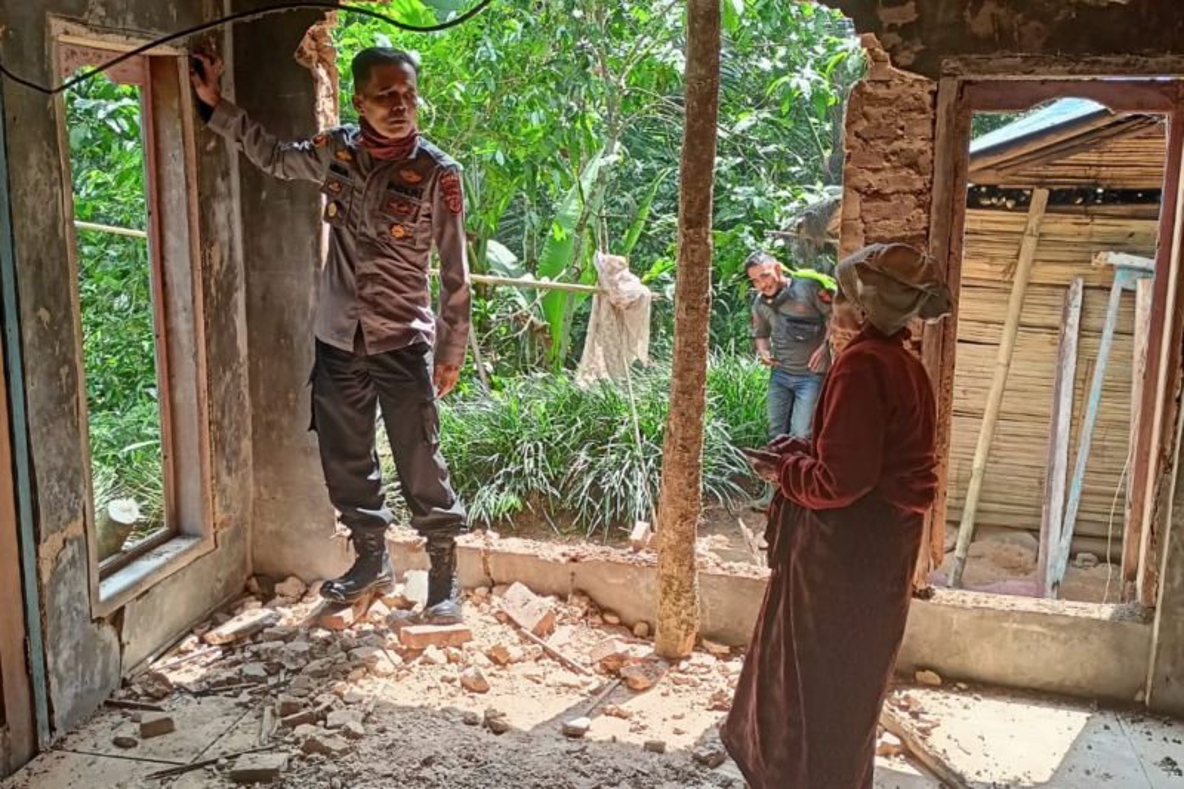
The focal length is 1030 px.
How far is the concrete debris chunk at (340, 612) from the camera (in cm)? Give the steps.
Endpoints: (312, 618), (372, 605)
Physical size ≈ 27.8 cm
Size in pixels = sqrt((372 - 312)^2 + (618 - 605)^2) = 61 px
Distance = focal length * physical size / size in pixels = 1030 * 27.8 / 61 = 469.4 cm
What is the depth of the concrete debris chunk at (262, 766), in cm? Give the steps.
Endpoints: (230, 770), (287, 765)
Physical size ≈ 19.7 cm
Size in pixels = sqrt((287 - 230)^2 + (770 - 765)^2) = 57 px
Distance = focal length * physical size / size in pixels = 1030 * 19.7 / 57 = 356.0 cm
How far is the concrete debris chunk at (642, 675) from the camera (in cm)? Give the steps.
Endpoints: (619, 670), (666, 670)
Physical size ≈ 19.8 cm
Size in pixels = 666 - 619 = 47 px
Distance = focal length * physical size / size in pixels = 1030 * 19.8 / 47 = 433.9 cm
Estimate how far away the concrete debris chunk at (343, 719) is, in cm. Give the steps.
Endpoints: (326, 720), (362, 716)
Physical size ≈ 14.1 cm
Size in pixels = sqrt((362 - 326)^2 + (720 - 716)^2) = 36 px
Distance = focal length * physical size / size in pixels = 1030 * 14.1 / 36 = 403.4 cm
